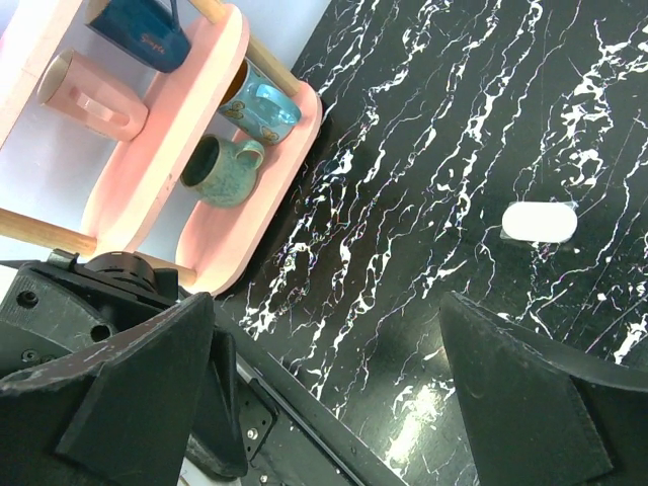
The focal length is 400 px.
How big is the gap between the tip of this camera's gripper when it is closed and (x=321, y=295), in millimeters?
390

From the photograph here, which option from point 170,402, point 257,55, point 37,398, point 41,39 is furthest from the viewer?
point 257,55

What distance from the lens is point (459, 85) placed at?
518mm

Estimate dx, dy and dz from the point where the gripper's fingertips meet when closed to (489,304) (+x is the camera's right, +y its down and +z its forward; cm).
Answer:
(17.1, 4.0, 26.4)

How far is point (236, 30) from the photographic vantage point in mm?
495

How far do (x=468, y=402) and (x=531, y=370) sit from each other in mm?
43

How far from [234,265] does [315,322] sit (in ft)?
0.544

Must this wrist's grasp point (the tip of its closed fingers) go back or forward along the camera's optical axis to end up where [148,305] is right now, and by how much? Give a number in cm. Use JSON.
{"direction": "forward", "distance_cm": 4.2}

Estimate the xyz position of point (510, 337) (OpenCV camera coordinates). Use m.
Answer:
(0.044, 0.022, 0.095)

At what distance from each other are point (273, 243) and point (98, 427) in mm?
545

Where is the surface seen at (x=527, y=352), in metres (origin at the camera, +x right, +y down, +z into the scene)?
(0.043, 0.023, 0.085)

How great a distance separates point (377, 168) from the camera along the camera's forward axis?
21.69 inches

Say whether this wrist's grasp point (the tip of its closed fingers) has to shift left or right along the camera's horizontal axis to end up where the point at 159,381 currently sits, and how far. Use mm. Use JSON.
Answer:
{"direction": "left", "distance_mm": 42}

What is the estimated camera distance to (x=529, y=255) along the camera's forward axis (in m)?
0.406

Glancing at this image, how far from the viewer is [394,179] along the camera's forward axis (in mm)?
530

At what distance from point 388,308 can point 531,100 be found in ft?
0.963

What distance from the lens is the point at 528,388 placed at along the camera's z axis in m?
0.082

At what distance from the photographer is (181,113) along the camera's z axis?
1.661 ft

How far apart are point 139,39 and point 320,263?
371 millimetres

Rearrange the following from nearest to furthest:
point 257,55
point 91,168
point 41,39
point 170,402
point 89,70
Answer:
point 170,402
point 41,39
point 89,70
point 257,55
point 91,168

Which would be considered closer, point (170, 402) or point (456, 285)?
point (170, 402)

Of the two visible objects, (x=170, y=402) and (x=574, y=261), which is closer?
(x=170, y=402)

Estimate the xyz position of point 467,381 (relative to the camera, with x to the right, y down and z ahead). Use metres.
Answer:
(0.042, 0.040, 0.118)

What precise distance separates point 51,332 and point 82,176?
0.544 m

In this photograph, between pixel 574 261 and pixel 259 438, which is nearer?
pixel 574 261

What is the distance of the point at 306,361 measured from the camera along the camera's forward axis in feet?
1.697

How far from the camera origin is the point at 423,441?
0.406m
